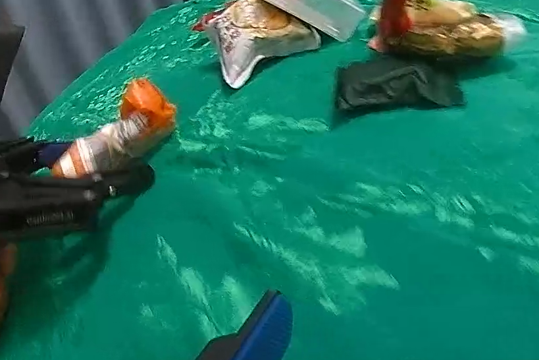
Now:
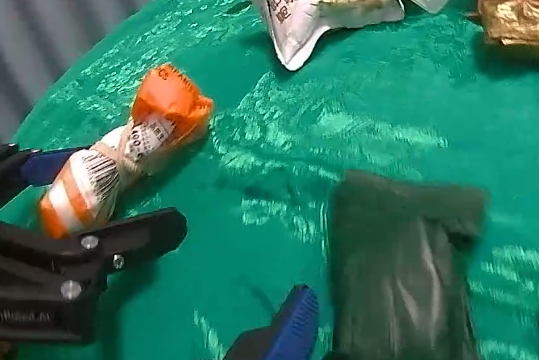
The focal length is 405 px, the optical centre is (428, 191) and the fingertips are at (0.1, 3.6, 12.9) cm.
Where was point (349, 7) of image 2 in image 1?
[278, 40]
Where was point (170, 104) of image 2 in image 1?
[145, 102]
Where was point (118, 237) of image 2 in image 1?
[112, 177]
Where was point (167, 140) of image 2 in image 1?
[143, 128]
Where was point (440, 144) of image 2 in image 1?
[326, 130]
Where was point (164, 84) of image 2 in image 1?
[141, 91]
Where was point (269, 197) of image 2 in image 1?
[211, 166]
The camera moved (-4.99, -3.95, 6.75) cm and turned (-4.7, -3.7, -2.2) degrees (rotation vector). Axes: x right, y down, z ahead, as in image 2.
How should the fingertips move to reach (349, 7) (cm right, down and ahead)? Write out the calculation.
In image 1: (278, 40)
Lens distortion: too large to triangulate
Depth ≈ 22.3 cm
Right of the camera ≈ -4.8 cm
Down from the camera ≈ -11.1 cm
From the fingertips = (right, down, depth) - fingertips = (-4.8, -11.1, 22.3) - (0.1, 3.6, 12.9) = (-4.9, -14.7, 9.4) cm
If I closed now, would that point be between the fingertips? no
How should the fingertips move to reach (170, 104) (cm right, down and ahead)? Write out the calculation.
In image 1: (145, 102)
Lens distortion: too large to triangulate
Depth ≈ 15.1 cm
Right of the camera ≈ -11.5 cm
Down from the camera ≈ -3.9 cm
From the fingertips = (right, down, depth) - fingertips = (-11.5, -3.9, 15.1) - (0.1, 3.6, 12.9) = (-11.6, -7.5, 2.2) cm
If I closed now, would that point be between the fingertips? no
